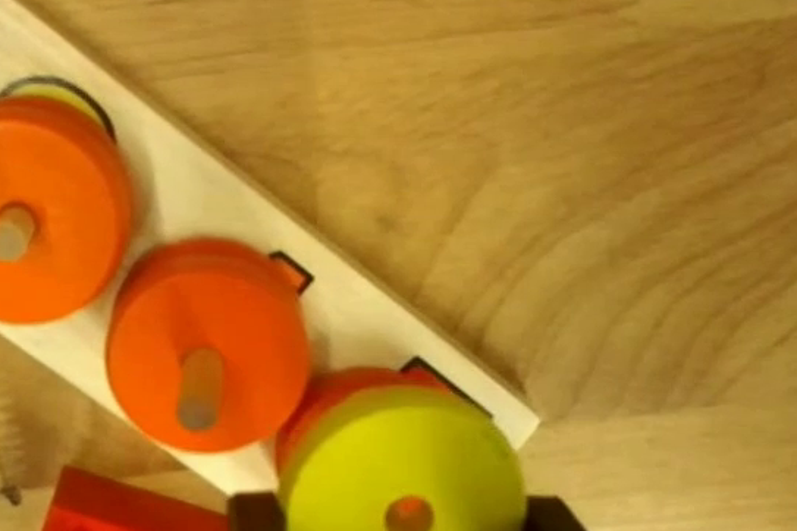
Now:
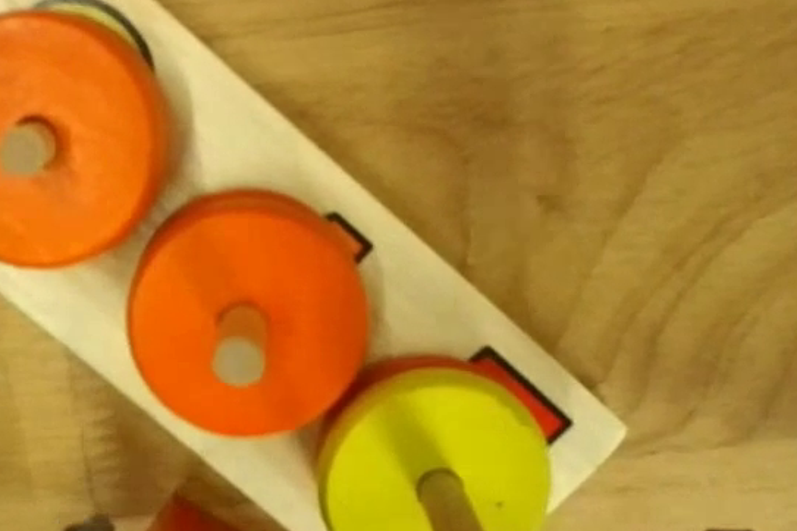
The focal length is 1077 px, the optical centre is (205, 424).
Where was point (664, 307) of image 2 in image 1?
[487, 310]
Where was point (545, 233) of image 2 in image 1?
[387, 248]
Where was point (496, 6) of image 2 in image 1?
[335, 53]
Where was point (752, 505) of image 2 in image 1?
[567, 475]
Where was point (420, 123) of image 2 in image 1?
[272, 154]
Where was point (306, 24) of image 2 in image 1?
[168, 68]
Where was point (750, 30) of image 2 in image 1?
[556, 75]
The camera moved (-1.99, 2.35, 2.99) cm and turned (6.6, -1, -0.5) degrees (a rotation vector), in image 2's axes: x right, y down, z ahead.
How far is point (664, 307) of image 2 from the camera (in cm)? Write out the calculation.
Match in image 1: (487, 310)
Lens distortion: small
Without the rotation = (487, 310) rotated by (-6.6, 1, 0.5) degrees = (506, 437)
Shift in x = 506 - 664 = -158 px
Pixels from centre = 506 - 205 = 301 px
Depth = (focal length × move right - pixels from centre × move ahead) / shift = (1077 × (-1.99) - 301 × 2.99) / (-158) = (-2143.23 - 899.99) / (-158) = -3043.22 / (-158) = 19.3 cm
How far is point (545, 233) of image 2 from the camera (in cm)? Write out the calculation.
Match in image 1: (387, 248)
Lens distortion: small
Without the rotation = (387, 248) rotated by (-6.6, 1, 0.5) degrees = (405, 375)
Shift in y = 375 - 233 = 142 px
Pixels from centre = 375 - 424 = -49 px
Depth = (focal length × move down - pixels from centre × move ahead) / shift = (1077 × 2.35 - (-49) × 2.99) / 142 = (2530.95 - (-146.51)) / 142 = 2677.46 / 142 = 18.9 cm
